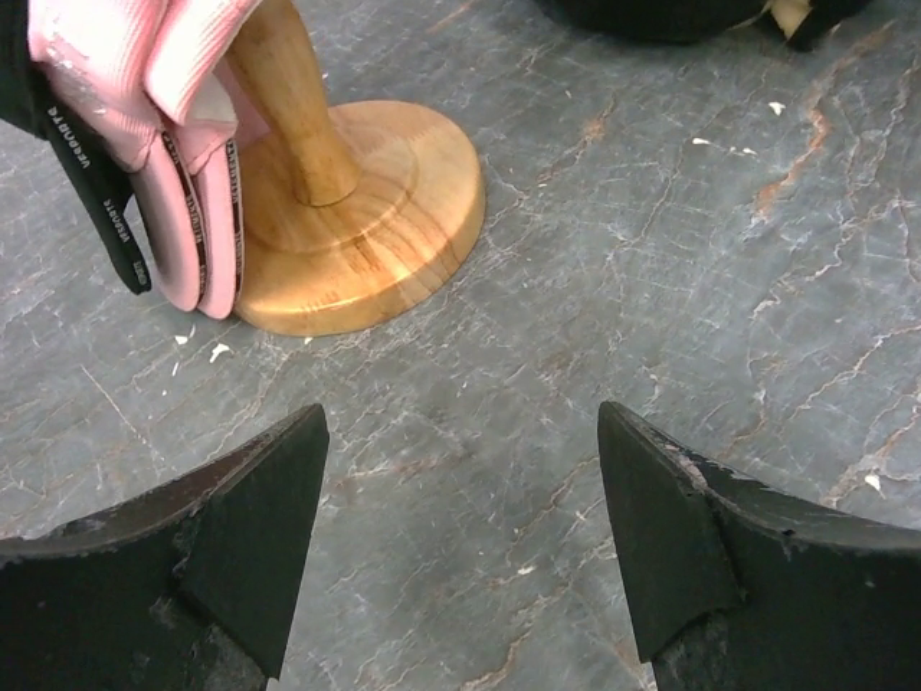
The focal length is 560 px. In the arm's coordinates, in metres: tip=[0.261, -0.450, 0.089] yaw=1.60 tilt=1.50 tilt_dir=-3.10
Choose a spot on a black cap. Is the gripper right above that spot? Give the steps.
Black cap: at (30, 107)
Spot straight below the gripper: (492, 509)
Offset right in the image ≈ -0.112 m
Offset up in the image ≈ 0.074 m
Image right, in the arm's axes = (cos(yaw), sin(yaw)) = (cos(1.60), sin(1.60)) = (-0.029, 1.000)
Image up, in the arm's axes = (-sin(yaw), cos(yaw)) = (-1.000, -0.029)
Move = offset right × image right + offset up × image up = -0.112 × (-0.029, 1.000) + 0.074 × (-1.000, -0.029) = (-0.071, -0.114) m
Target = tip + move = (0.261, -0.450) + (-0.071, -0.114) = (0.190, -0.564) m
Distance to move = √((-0.071)² + (-0.114)²) = 0.134 m
Lined up (within 0.02 m)? 0.134 ≥ 0.02, so no
